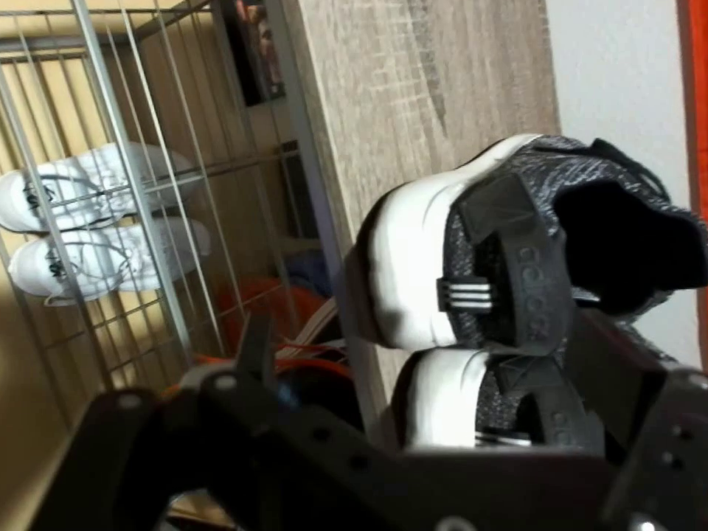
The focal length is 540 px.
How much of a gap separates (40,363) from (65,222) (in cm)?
22.8

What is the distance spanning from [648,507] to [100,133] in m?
0.88

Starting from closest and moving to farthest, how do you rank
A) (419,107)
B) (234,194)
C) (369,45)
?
(369,45) → (419,107) → (234,194)

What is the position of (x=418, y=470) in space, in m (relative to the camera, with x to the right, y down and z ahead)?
(0.010, 0.031, 0.083)

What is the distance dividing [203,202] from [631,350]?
0.85 m

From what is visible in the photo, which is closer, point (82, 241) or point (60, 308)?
point (82, 241)

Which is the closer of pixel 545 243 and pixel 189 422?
pixel 189 422

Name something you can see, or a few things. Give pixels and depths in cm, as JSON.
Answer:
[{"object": "nearer-to-middle black shoe", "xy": [505, 279], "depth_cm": 23.5}]

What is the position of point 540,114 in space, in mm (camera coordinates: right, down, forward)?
(156, -127, 469)

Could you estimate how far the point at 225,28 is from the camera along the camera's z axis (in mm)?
961

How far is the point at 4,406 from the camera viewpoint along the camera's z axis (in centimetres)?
71.6

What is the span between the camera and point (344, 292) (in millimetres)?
294

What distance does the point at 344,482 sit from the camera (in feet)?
0.26

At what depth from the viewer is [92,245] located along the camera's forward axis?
69.2 cm

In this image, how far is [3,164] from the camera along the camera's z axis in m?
0.70

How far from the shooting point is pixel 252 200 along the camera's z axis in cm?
102.5

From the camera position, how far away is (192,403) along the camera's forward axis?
0.11m

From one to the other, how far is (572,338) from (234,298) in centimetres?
87.7
